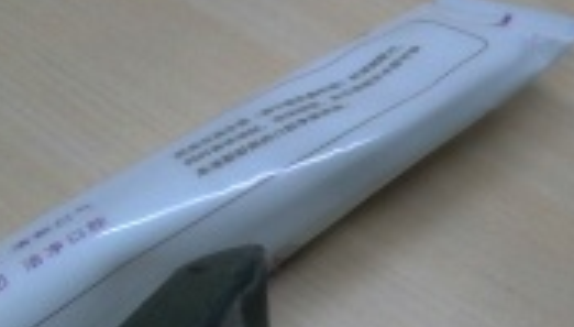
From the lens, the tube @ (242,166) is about 13 cm away.
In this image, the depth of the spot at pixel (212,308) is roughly 8 cm.
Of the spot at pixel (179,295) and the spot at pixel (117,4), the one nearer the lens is the spot at pixel (179,295).
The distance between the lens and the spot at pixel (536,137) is 15 cm.
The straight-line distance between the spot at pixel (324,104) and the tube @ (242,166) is 2 cm.
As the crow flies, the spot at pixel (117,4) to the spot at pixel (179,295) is 14 cm.
